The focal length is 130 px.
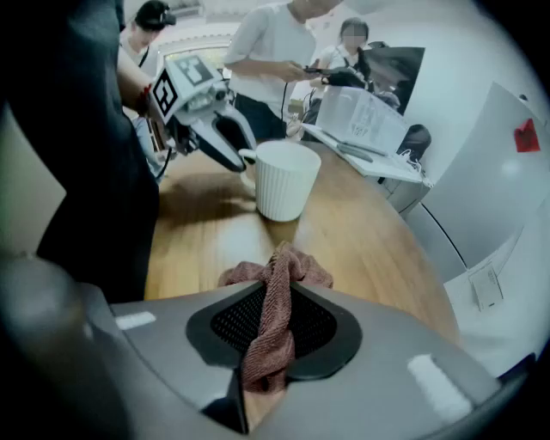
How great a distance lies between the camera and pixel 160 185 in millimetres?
239

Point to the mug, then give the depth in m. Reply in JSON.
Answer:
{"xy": [285, 179], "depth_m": 0.157}

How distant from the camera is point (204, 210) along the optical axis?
211 mm

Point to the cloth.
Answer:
(277,266)

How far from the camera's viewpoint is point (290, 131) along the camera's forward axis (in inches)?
31.95

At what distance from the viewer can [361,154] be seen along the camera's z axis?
0.471 metres

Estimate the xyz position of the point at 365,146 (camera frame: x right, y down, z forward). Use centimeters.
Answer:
(45.4, -36.5, 53.7)

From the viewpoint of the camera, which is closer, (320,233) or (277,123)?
(320,233)

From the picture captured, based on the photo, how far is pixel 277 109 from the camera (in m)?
0.501

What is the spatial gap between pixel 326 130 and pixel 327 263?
2.316ft

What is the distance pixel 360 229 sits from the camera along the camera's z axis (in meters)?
0.233

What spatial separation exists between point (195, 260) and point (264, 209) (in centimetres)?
12.7

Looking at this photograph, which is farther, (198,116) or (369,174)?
(369,174)

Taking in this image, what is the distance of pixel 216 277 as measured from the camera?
0.482 feet

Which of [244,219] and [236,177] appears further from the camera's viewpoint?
[236,177]

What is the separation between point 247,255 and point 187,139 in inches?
7.67

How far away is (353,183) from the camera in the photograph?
1.139ft

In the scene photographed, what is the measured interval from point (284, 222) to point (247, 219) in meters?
0.063

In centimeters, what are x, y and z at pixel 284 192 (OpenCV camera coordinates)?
(1.0, -3.5, 17.1)
